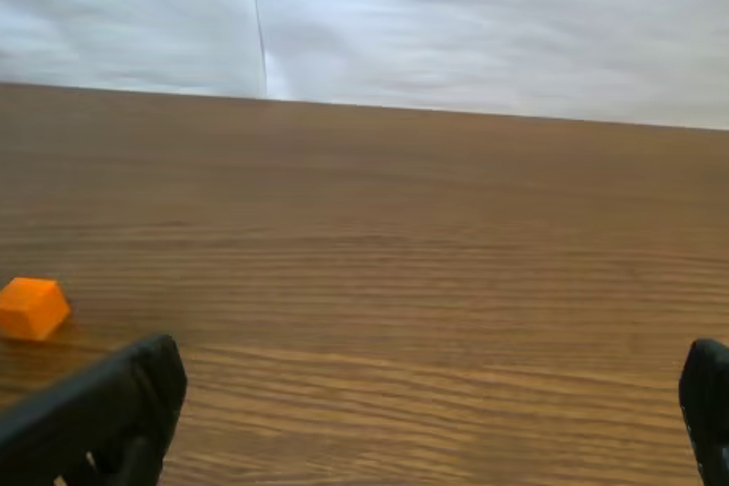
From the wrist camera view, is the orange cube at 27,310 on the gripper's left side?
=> yep
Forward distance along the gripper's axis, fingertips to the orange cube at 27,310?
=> 16.2 cm
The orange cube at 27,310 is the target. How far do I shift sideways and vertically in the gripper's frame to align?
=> 24.2 cm left, 12.4 cm down
